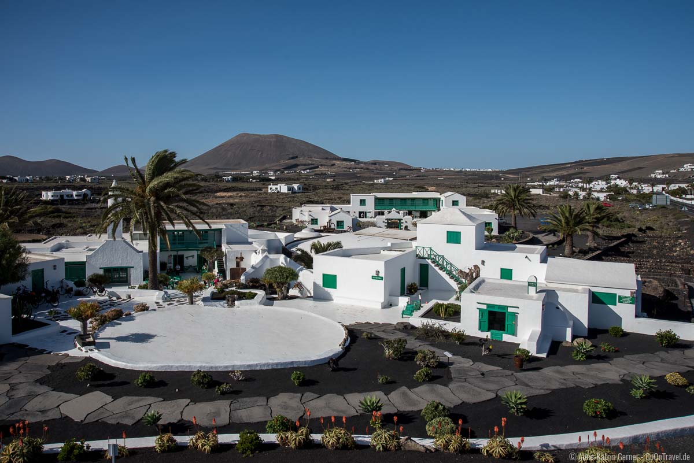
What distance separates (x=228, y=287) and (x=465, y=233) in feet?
45.6

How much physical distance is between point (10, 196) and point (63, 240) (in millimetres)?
4265

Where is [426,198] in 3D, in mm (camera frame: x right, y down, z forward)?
(11772, -4880, 71000)

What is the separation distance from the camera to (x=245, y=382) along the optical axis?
14359 millimetres

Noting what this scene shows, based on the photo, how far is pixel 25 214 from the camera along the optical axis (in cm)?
3100

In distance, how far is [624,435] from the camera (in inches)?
451

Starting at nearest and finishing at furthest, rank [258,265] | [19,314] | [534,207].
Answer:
[19,314]
[258,265]
[534,207]

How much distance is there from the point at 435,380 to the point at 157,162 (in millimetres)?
19500

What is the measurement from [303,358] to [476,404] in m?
5.71

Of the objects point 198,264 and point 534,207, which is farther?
point 534,207

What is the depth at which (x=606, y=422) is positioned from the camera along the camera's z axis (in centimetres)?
1225

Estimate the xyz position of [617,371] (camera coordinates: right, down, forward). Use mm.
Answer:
(9034, 4667, 15992)

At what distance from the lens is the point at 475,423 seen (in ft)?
39.7

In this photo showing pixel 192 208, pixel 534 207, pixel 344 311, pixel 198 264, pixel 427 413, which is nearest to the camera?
pixel 427 413

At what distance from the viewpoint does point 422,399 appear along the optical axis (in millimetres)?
13430

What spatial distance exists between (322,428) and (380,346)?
657cm

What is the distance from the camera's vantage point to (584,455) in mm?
10266

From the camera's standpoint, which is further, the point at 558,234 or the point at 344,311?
the point at 558,234

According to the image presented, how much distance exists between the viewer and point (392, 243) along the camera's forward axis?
31094 millimetres

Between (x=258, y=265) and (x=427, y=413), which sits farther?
(x=258, y=265)

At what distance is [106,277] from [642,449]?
2461cm

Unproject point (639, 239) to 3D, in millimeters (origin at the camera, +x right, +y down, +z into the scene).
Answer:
(29106, 747, 47656)

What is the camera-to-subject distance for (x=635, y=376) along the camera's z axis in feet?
50.8
